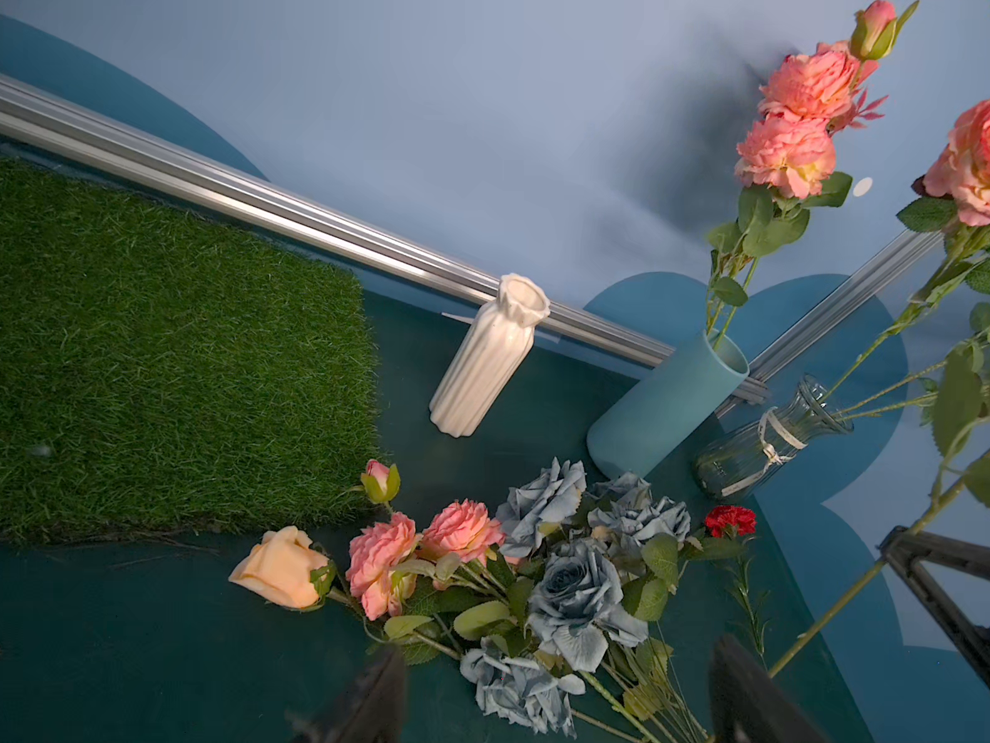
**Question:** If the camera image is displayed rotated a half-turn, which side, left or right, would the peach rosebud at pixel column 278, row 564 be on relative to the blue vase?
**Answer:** right

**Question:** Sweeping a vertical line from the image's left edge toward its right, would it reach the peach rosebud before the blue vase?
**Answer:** yes

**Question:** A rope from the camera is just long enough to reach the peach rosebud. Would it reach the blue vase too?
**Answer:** no

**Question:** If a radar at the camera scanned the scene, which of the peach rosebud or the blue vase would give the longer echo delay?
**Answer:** the blue vase

